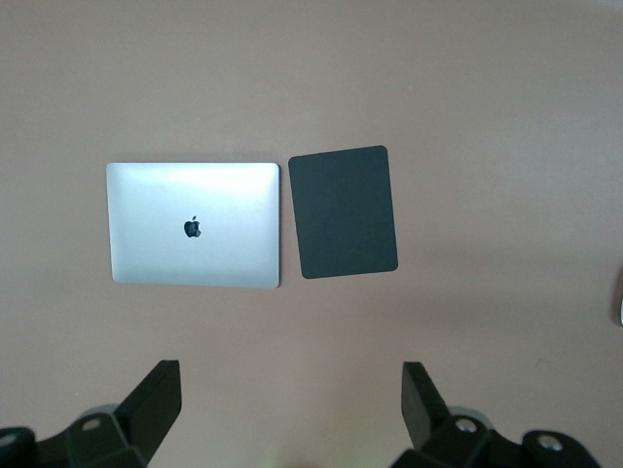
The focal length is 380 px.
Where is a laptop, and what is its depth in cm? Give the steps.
Position in the image: (193, 223)
Edge pixels: (109, 225), (278, 225)
Apparent size = 278 - 109 = 169 px
Real size ≈ 30.3 cm
Distance = focal length * real size / apparent size = 380 * 30.3 / 169 = 68.1 cm
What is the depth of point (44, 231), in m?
0.681
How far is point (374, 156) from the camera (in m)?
0.618
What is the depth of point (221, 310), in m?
0.671
